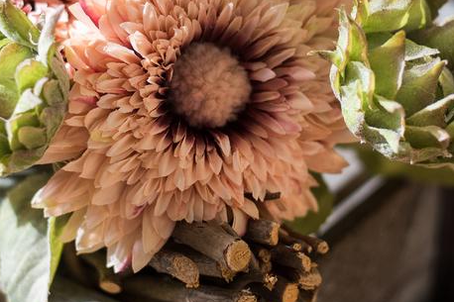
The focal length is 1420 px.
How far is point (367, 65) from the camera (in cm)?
46.0
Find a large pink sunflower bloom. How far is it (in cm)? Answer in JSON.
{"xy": [195, 88], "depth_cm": 49.2}
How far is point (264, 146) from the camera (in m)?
0.489
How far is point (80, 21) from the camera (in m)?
0.493
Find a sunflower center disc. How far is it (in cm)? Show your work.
Pixel: (208, 86)
Endpoints: (199, 43), (217, 128)
Apparent size = sqrt((217 - 199)^2 + (128 - 43)^2) = 87 px
Physical size: about 3.0 cm
Depth = focal length * physical size / apparent size = 1420 * 3.0 / 87 = 49.0 cm
